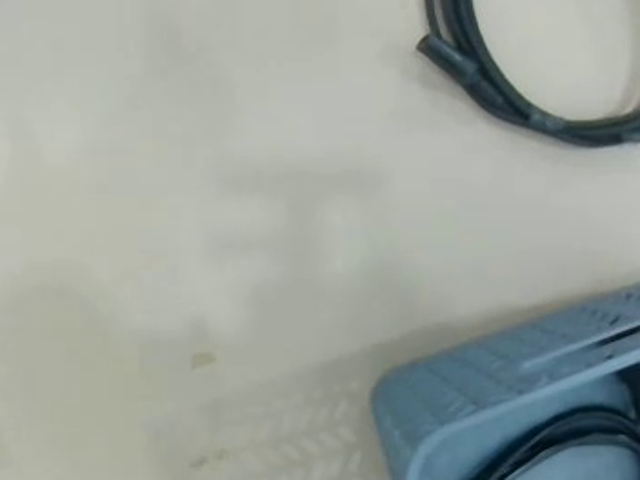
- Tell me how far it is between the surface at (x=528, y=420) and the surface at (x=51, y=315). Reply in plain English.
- I'd say 27.6 cm.
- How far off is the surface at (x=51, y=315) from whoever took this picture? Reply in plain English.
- I'd estimate 33.5 cm.
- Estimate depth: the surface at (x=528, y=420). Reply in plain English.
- It's about 36.3 cm away.
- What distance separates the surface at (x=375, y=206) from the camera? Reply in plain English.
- Its depth is about 35.3 cm.
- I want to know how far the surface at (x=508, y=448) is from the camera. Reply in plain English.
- 36.2 cm, roughly.
